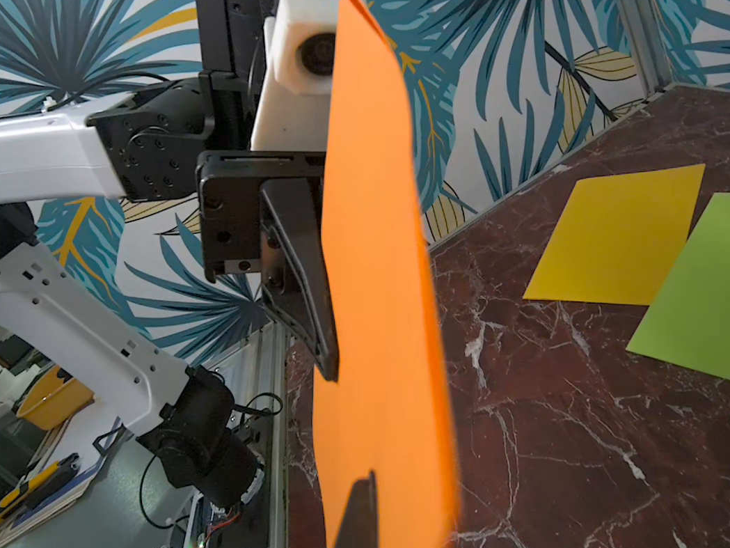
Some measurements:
[request] Measured from the camera, is the point at (676, 441) farther than the point at (113, 433)? Reply YES or NO.
[reply] NO
[request] Are the camera and the point at (191, 452) separated by more than 20 cm? Reply YES or NO.
[reply] YES
[request] is the point at (556, 92) nearer to camera compared to the point at (509, 480)
Reply YES or NO.
[reply] NO
[request] Tell me how far into the scene the point at (374, 507) sits, measured from the camera. (in centimeters) Number only.
[reply] 9
[request] How far does the camera sit from the point at (151, 264)? (in centimeters) Number only.
[reply] 77
[request] How far is the point at (676, 441) to the point at (509, 480)? (in centimeters) Number only.
[reply] 13
[request] How far are the point at (191, 452) and the point at (374, 507) from each other? (in centimeters) Number only.
[reply] 45
